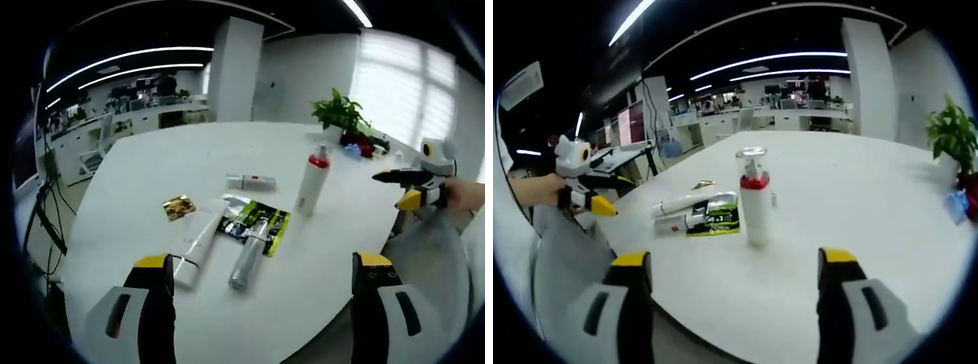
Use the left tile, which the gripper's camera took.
Operator: Find the depth of the silver bottle seen at (249, 253).
Robot: about 21.4 centimetres
Operator: the camera and the green-and-black sachet seen at (260, 215) less than 65 centimetres apart? Return a boolean.
Robot: true
Operator: Estimate how far from the lens the potted plant seen at (338, 114) is.
Robot: about 82.0 centimetres
Operator: Roughly how far is the green-and-black sachet seen at (260, 215) from the small bottle seen at (251, 182) in the actual scene?
Robot: about 9.9 centimetres
Operator: What's the depth of the spot at pixel (233, 84) in this frame?
Robot: about 234.2 centimetres
